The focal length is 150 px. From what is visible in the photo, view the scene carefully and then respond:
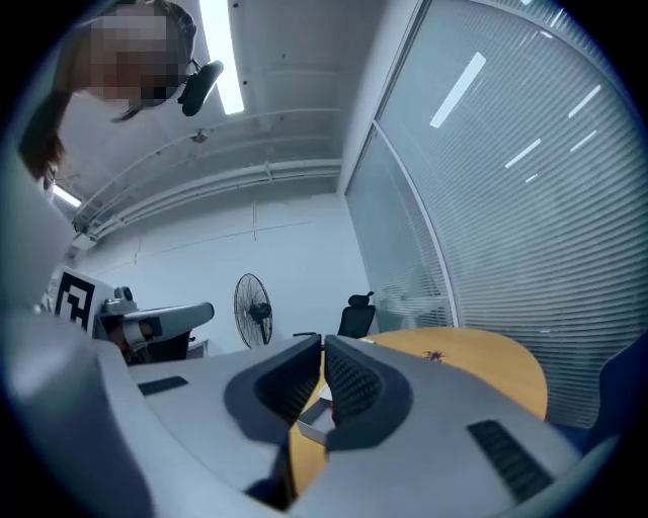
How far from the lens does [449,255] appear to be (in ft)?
2.325

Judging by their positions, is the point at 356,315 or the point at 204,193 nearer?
the point at 356,315

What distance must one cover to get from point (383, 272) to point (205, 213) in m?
2.788

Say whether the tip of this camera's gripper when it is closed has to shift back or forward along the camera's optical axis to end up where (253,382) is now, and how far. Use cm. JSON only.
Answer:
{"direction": "back", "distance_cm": 4.7}

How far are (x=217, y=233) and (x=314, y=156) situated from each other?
6.490 feet

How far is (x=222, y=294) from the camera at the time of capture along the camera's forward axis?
179.3cm

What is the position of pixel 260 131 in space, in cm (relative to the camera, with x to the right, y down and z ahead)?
(-102.1, -200.9, 184.7)

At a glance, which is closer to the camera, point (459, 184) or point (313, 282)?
point (459, 184)

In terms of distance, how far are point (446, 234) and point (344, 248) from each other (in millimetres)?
1386

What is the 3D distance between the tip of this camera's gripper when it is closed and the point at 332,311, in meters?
1.805

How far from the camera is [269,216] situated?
2.131 m

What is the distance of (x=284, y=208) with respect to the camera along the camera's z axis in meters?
2.176

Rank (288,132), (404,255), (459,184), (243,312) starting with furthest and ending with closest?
1. (288,132)
2. (243,312)
3. (404,255)
4. (459,184)

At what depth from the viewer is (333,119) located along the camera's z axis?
70.20 inches

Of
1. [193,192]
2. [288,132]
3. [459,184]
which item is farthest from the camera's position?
[288,132]

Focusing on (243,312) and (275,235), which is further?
(275,235)

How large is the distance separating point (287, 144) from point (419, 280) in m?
2.692

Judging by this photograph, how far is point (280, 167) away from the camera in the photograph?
1752mm

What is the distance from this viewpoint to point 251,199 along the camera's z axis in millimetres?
2197

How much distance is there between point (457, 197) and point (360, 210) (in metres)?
1.152

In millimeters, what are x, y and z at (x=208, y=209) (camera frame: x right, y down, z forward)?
(-1971, -839, 2107)

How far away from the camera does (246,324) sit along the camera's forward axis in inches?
58.03

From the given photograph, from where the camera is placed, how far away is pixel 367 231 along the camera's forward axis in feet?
5.365

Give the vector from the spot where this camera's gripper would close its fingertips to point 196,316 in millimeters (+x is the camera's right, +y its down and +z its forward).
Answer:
(-142, 11, 33)

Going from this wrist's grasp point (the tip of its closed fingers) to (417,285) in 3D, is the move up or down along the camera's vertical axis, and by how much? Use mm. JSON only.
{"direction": "down", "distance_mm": 131}

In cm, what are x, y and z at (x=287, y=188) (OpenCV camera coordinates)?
(-63.5, -115.4, 229.1)

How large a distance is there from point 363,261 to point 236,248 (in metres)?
1.746
